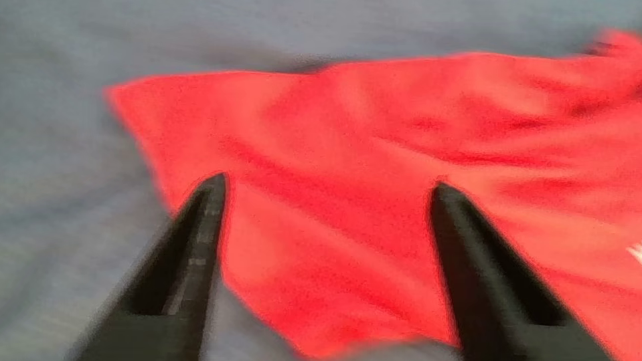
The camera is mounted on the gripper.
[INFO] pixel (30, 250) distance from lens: 17.4 cm
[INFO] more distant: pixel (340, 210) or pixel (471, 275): pixel (340, 210)
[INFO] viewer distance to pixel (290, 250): 19.3 cm
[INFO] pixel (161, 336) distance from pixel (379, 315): 14.6 cm
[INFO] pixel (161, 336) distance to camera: 6.7 cm
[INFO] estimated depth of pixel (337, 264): 19.7 cm
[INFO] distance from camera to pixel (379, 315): 19.8 cm
